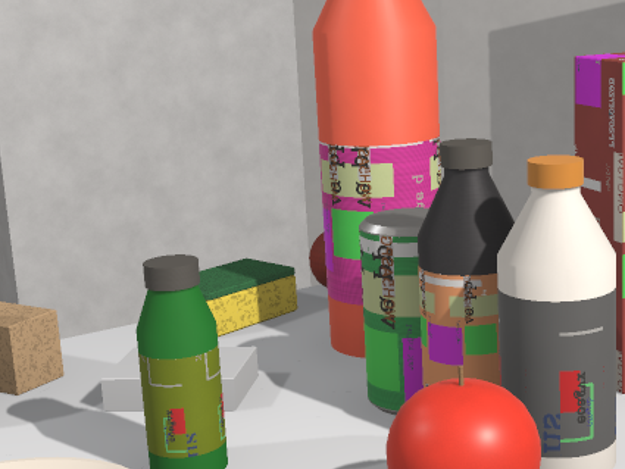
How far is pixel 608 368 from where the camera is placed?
24.36 inches

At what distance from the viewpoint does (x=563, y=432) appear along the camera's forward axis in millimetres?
617

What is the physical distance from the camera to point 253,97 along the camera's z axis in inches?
93.91

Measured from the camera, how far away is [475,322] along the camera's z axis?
65.9cm

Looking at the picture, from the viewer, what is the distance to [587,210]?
2.012 ft

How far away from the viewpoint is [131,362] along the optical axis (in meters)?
0.81

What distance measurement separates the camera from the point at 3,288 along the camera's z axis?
90.50 inches

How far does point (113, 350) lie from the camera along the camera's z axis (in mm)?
907

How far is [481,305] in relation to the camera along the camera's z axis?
656 mm

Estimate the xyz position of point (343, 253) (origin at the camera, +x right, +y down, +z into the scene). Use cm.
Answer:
(2.2, 1.4, 84.0)
